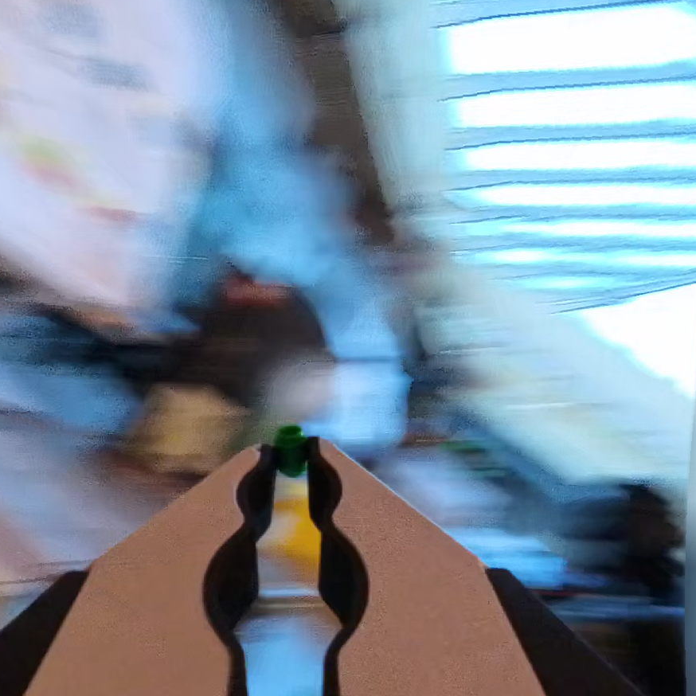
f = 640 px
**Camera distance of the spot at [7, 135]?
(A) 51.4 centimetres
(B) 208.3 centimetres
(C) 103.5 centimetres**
(A) 51.4 centimetres

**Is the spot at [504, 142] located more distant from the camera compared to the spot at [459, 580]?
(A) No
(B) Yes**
(B) Yes

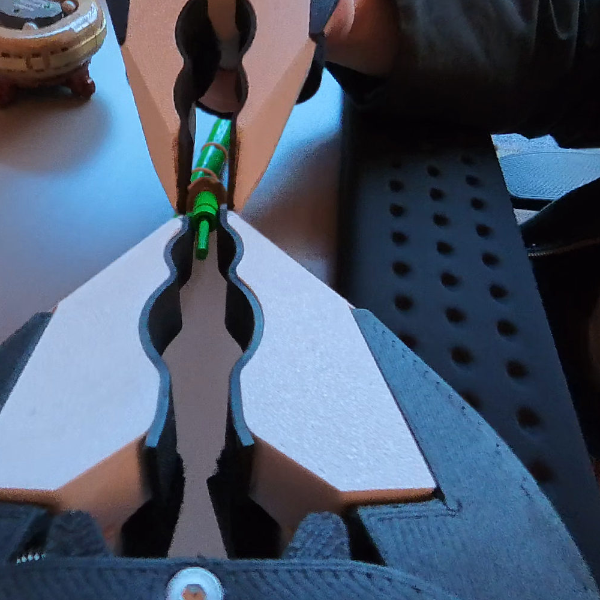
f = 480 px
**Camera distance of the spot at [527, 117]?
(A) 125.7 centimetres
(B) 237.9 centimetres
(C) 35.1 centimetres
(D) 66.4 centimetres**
(C) 35.1 centimetres

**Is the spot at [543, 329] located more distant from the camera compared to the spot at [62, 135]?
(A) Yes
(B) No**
(B) No

